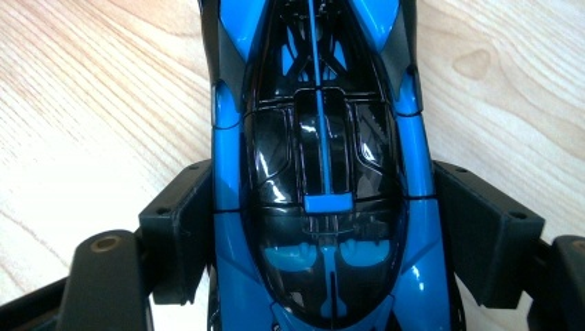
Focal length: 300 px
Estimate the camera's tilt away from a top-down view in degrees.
10°

